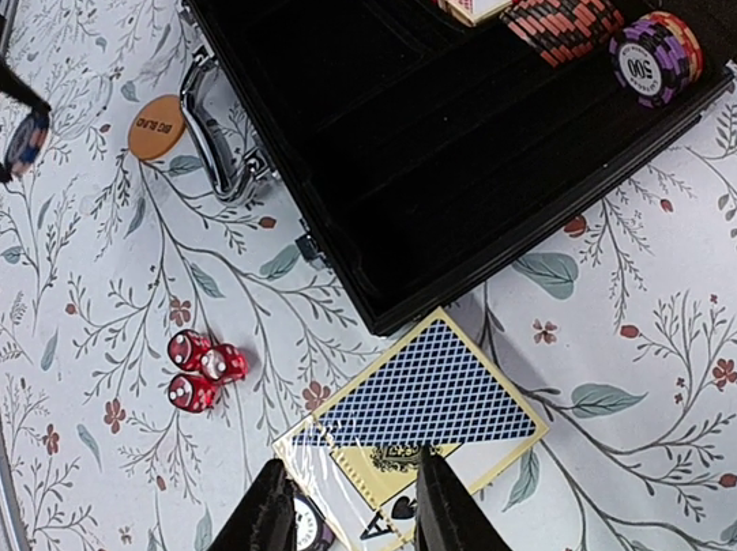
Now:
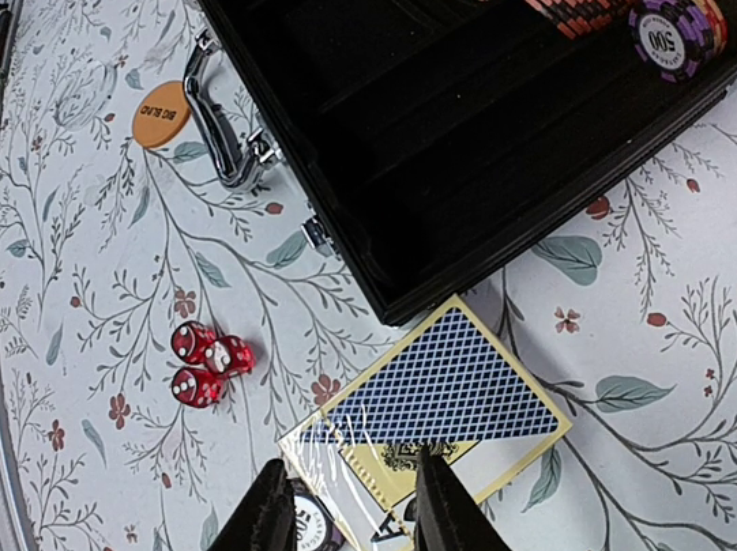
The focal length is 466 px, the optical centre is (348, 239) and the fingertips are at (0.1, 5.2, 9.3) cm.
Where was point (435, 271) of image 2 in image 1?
[422, 285]
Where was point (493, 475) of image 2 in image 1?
[475, 476]
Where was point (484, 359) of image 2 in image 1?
[466, 368]
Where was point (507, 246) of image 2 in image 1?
[489, 262]
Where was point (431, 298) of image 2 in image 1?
[417, 310]
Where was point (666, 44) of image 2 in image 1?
[644, 71]
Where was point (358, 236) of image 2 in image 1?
[350, 251]
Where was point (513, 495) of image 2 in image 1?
[494, 495]
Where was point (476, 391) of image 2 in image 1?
[458, 397]
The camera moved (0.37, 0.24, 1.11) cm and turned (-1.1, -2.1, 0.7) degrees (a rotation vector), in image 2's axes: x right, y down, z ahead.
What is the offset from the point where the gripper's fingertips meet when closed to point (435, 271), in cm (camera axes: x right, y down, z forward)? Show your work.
Match in image 1: (422, 285)
Lens distortion: small
Corrected for the turn = (422, 285) rotated by (1.1, 2.1, -0.7) degrees = (440, 275)
Parallax in x = 440 − 435 = 5 px, too small to triangulate
Depth ≈ 15.8 cm
Right of the camera = (x − centre x) × depth ÷ focal length = (435 − 348) × 15.8 ÷ 466 = 2.9 cm
Down from the camera = (y − centre y) × depth ÷ focal length = (271 − 239) × 15.8 ÷ 466 = 1.1 cm
From the fingertips = (right, down, depth) − fingertips = (2.9, 1.1, 15.8) − (0.1, 5.2, 9.3) = (2.8, -4.1, 6.5) cm
Is that point where the fingertips would close? no
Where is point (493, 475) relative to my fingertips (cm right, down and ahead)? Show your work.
Match in image 1: (475, 476)
Lens distortion: too large to triangulate
Depth ≈ 14.0 cm
Right of the camera ≈ 5.0 cm
Down from the camera ≈ 8.1 cm
From the fingertips = (right, down, depth) − fingertips = (5.0, 8.1, 14.0) − (0.1, 5.2, 9.3) = (4.9, 2.9, 4.7) cm
Is that point where the fingertips would close? no
